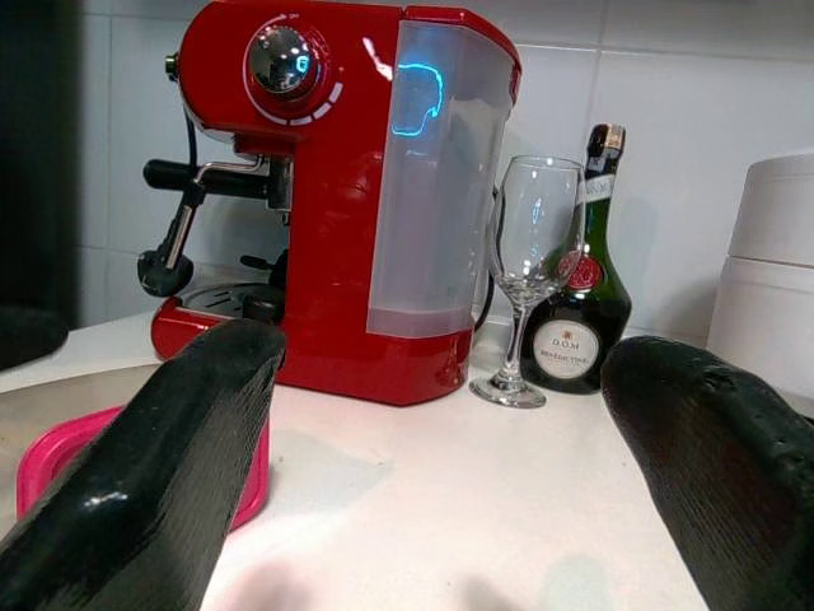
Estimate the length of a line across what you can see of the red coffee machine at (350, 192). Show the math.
True span ≈ 23.2 cm
Endpoints: (203, 166), (486, 217)
Apparent span = √((486 − 203)² + (217 − 166)²) = 288 px
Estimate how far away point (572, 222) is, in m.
0.405
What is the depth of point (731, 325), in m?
0.382
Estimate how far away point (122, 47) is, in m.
0.614
